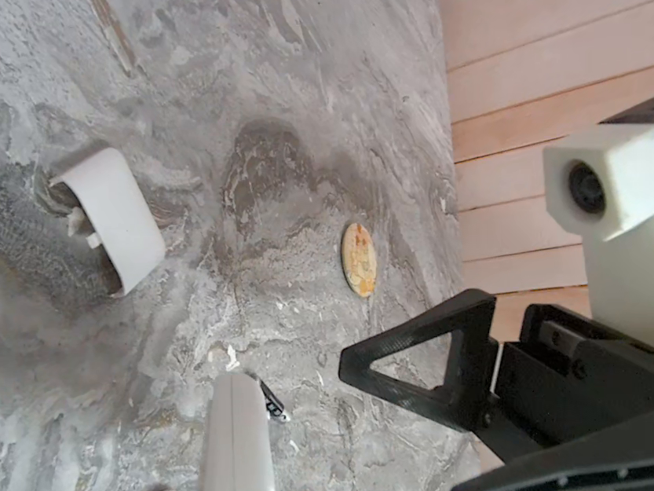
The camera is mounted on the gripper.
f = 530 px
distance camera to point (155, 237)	23.8 centimeters
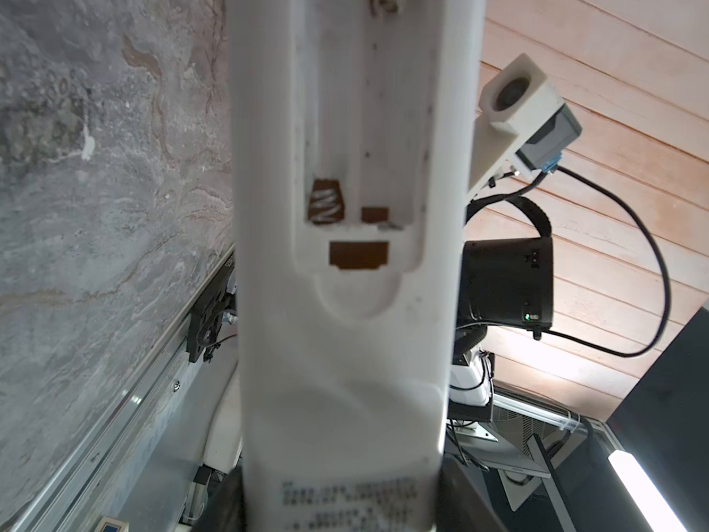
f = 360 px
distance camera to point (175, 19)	15.3 centimeters
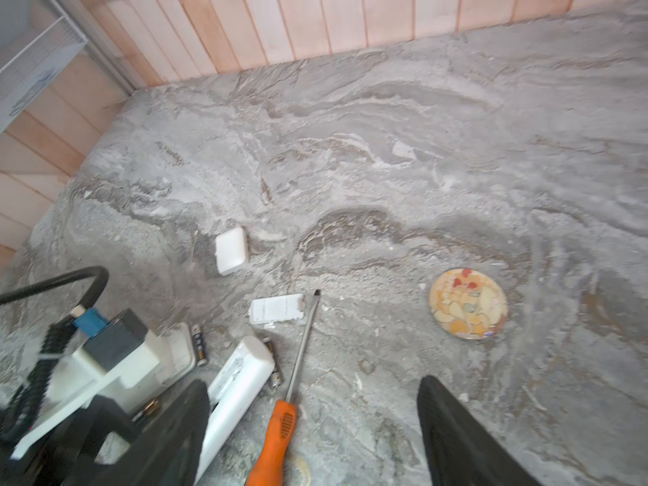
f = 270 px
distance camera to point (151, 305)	33.8 centimeters
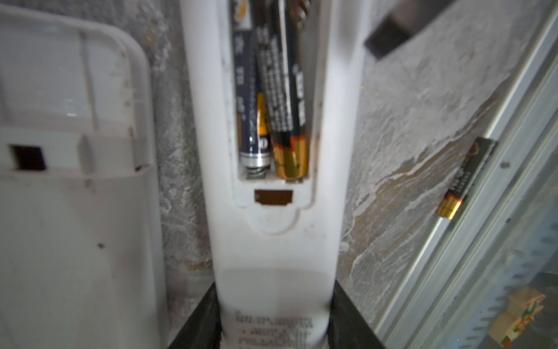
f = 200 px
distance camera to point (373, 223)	10.6 centimeters
